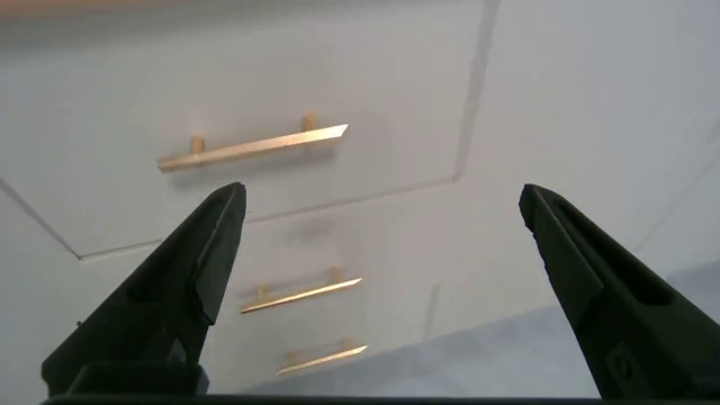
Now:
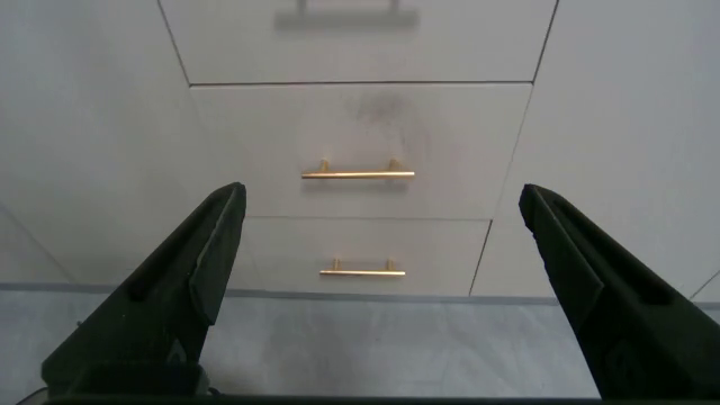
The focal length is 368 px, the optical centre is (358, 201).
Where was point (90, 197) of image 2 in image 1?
out of view
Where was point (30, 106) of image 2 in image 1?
out of view
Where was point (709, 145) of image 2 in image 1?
[611, 203]
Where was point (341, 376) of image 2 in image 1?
out of view
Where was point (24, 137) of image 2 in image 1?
out of view
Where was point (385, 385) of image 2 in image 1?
out of view
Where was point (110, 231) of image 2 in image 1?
out of view
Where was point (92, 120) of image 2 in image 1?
out of view
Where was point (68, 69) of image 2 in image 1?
out of view
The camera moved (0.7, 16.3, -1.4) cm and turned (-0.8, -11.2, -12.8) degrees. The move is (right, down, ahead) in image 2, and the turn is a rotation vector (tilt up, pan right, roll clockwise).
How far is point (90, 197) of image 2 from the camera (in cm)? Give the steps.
In image 1: out of view, so can't triangulate
Depth ≈ 58.5 cm
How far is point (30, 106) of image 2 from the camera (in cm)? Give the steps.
In image 1: out of view, so can't triangulate
Depth ≈ 46.2 cm
